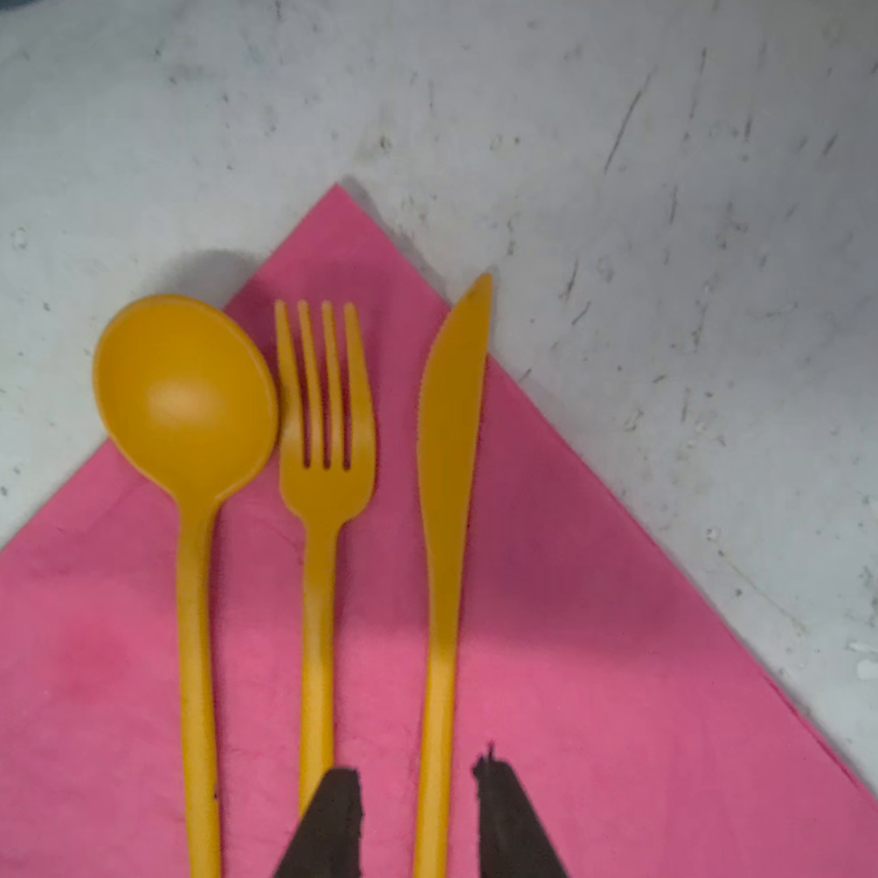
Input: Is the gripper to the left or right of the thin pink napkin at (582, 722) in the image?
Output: left
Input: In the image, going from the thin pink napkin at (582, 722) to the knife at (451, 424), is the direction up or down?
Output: up
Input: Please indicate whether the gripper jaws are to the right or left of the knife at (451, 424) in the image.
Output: left
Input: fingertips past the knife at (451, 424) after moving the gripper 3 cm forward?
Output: no
